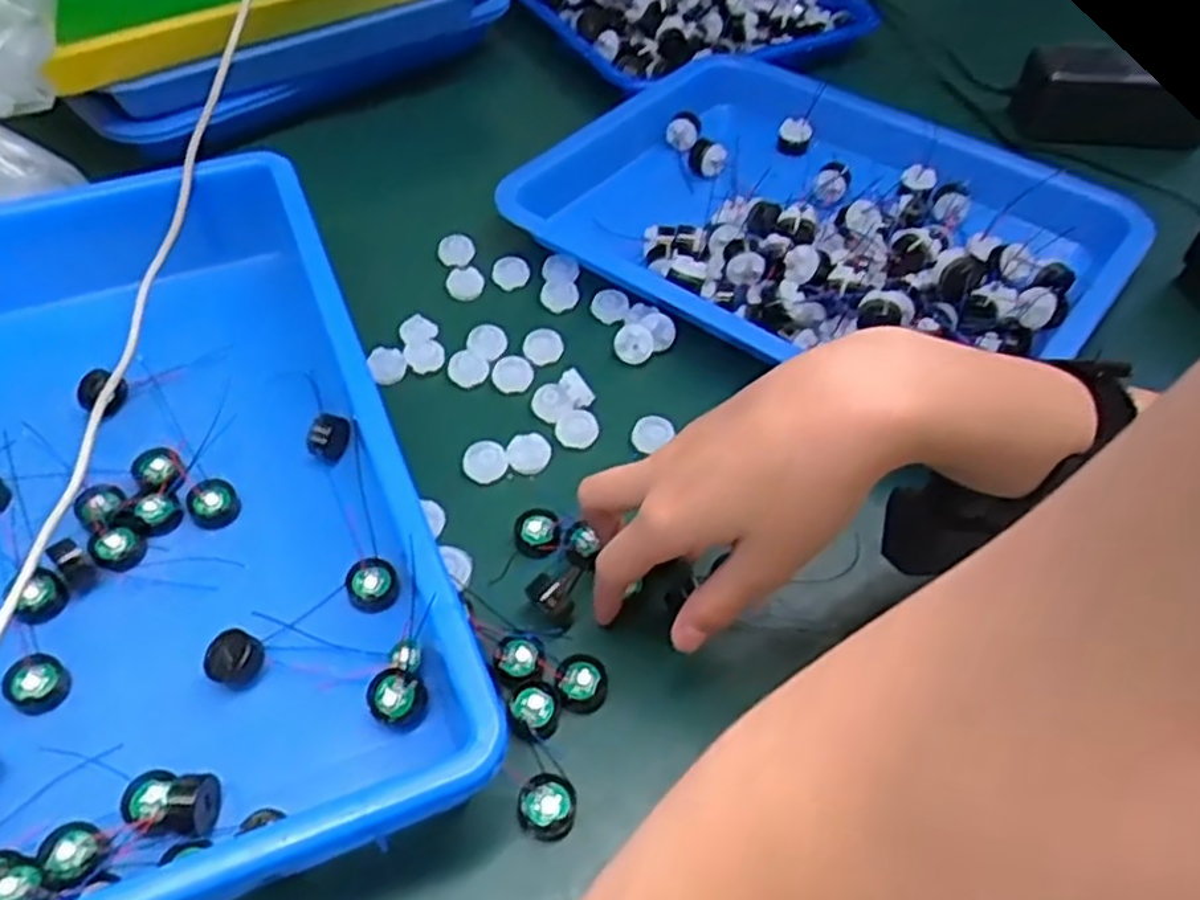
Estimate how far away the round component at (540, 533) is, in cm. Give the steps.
Endpoints: (536, 508), (536, 559)
Actual size ≈ 2.3 cm
Apparent size = 559 − 508 = 51 px
Focal length ≈ 910 px
Distance from the camera = focal length × actual size ÷ apparent size = 910 × 2.3 ÷ 51 = 41.0 cm
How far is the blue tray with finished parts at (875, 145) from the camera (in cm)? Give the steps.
Endpoints: (557, 144), (1090, 339)
Actual size ≈ 34.4 cm
Apparent size = √((1090 − 557)² + (339 − 144)²) = 568 px
Distance from the camera = focal length × actual size ÷ apparent size = 910 × 34.4 ÷ 568 = 55.1 cm
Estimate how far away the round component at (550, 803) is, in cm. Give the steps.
Endpoints: (546, 772), (546, 842)
Actual size ≈ 2.6 cm
Apparent size = 842 − 772 = 70 px
Distance from the camera = focal length × actual size ÷ apparent size = 910 × 2.6 ÷ 70 = 33.8 cm
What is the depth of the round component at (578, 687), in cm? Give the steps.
Endpoints: (582, 653), (582, 714)
Actual size ≈ 2.5 cm
Apparent size = 714 − 653 = 61 px
Distance from the camera = focal length × actual size ÷ apparent size = 910 × 2.5 ÷ 61 = 37.3 cm
